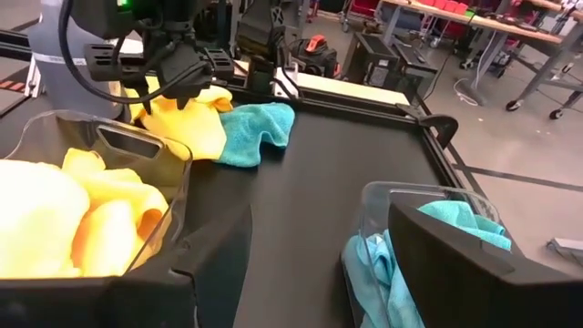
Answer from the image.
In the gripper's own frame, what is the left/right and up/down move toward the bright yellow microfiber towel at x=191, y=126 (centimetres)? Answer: You'd move 16.4 centimetres left and 4.5 centimetres down.
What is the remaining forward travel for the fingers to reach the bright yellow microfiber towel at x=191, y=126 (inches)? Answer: Roughly 13.3 inches.
